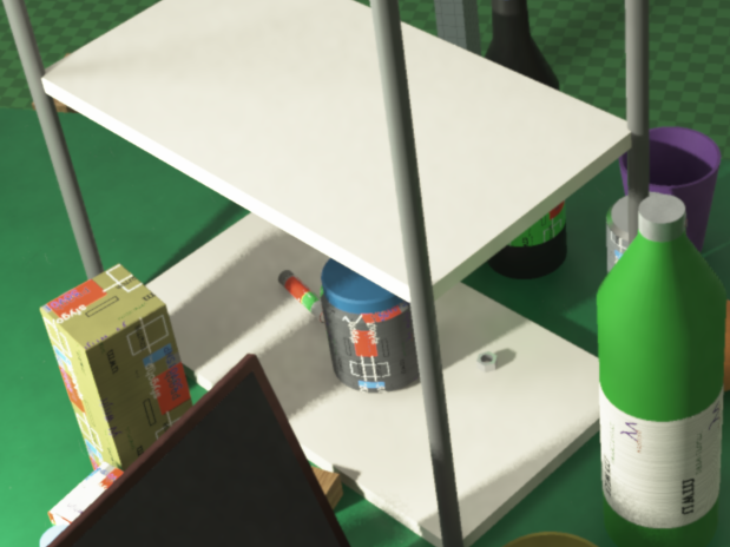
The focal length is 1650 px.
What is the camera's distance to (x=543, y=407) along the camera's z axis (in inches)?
53.76

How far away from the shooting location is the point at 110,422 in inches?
49.72

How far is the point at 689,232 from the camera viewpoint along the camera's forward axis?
147.1 centimetres

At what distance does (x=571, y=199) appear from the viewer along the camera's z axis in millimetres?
1587

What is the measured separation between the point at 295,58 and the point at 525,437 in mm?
359

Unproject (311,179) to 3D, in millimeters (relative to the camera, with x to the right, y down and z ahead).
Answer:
(-39, -68, 1200)

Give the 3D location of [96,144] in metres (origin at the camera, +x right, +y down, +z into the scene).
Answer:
(-0.284, -0.136, 1.749)

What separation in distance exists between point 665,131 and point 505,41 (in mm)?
208

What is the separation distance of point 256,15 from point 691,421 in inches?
19.82

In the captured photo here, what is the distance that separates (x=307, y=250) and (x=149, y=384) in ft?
1.061

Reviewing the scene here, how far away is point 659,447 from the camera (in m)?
1.165

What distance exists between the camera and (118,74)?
1334 millimetres

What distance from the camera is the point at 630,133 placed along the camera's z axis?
3.935 feet

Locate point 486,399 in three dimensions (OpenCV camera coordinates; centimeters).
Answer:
(10.2, 10.5, 138.0)

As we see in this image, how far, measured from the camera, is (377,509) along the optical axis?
4.337 feet

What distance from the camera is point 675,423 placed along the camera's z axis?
1.149 m
